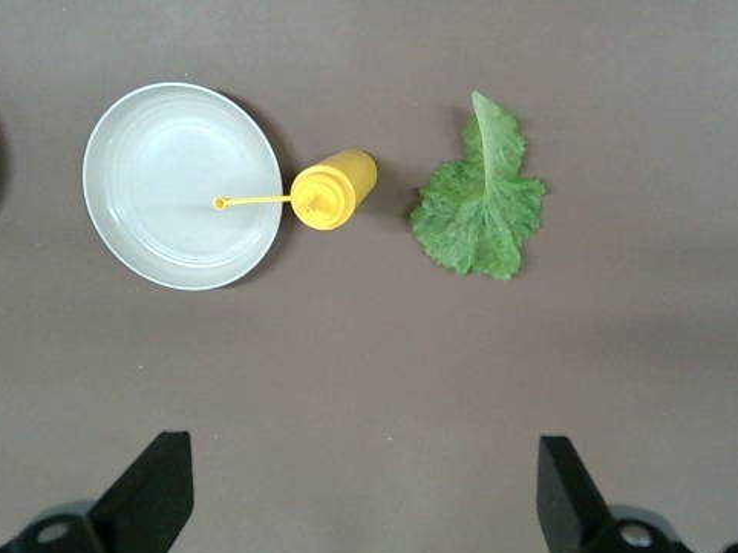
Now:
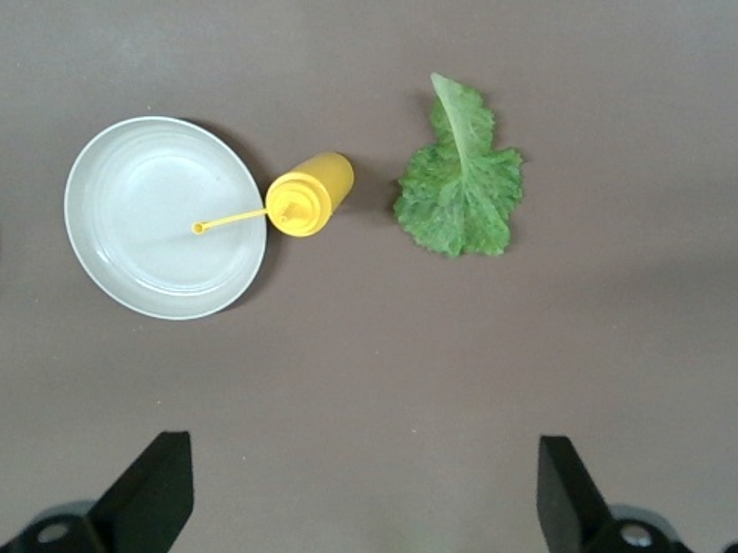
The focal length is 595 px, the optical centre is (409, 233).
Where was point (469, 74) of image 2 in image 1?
[508, 98]
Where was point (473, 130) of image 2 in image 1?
[503, 154]
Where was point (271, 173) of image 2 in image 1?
[297, 161]
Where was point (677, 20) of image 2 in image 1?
[720, 82]
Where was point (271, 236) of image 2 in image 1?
[285, 222]
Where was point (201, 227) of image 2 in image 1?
[222, 203]
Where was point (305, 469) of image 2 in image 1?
[275, 458]
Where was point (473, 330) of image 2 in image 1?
[467, 349]
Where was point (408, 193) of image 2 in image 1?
[427, 204]
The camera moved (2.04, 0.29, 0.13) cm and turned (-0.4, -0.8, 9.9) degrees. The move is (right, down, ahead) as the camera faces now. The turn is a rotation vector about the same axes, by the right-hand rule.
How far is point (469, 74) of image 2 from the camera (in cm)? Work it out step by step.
Same point in image 1: (508, 98)
Lens distortion: small
Corrected for the turn = (508, 98) rotated by (0.4, 0.8, -9.9) degrees = (492, 78)
Shift in x = 492 - 469 = 23 px
Pixels from centre = 492 - 409 = 83 px
Depth = (focal length * move right - pixels from centre * move ahead) / shift = (595 * 2.04 - 83 * 0.13) / 23 = (1213.8 - 10.79) / 23 = 1203.01 / 23 = 52.3 cm
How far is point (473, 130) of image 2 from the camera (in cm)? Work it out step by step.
Same point in image 1: (503, 154)
Lens distortion: small
Corrected for the turn = (503, 154) rotated by (0.4, 0.8, -9.9) degrees = (496, 134)
Shift in x = 496 - 473 = 23 px
Pixels from centre = 496 - 409 = 87 px
Depth = (focal length * move right - pixels from centre * move ahead) / shift = (595 * 2.04 - 87 * 0.13) / 23 = (1213.8 - 11.31) / 23 = 1202.49 / 23 = 52.3 cm
